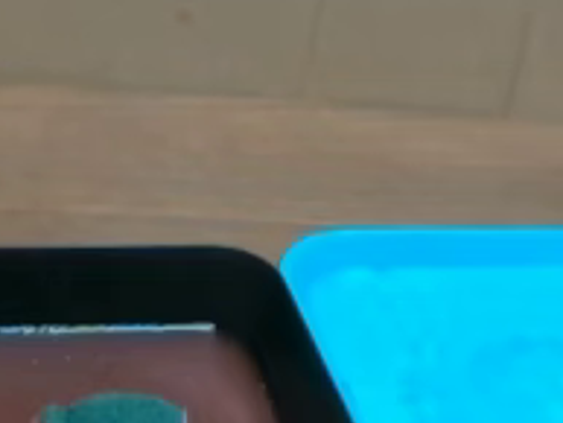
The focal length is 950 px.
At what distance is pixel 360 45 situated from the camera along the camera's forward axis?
61.2 cm

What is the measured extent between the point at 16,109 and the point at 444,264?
0.26 metres

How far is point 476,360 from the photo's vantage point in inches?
16.39

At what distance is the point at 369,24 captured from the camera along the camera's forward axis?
60.5cm

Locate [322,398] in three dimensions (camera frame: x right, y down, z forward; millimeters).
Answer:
(13, 65, 335)

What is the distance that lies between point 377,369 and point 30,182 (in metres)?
0.21

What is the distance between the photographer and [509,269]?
488 millimetres

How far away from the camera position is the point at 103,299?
0.38 meters

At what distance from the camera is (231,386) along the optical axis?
1.212 ft

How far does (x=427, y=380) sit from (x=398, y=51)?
281 millimetres

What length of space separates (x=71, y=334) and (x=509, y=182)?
1.009 feet

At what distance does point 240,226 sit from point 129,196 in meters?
0.06

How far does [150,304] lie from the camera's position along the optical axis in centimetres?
38.7

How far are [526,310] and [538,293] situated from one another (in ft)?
0.06

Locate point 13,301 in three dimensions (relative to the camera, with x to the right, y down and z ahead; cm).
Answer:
(-10.7, 3.6, 36.8)

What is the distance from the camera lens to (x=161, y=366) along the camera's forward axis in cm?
37.2

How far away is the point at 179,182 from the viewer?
1.683 feet

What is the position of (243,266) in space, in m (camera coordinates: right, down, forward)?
(-0.017, 0.023, 0.391)
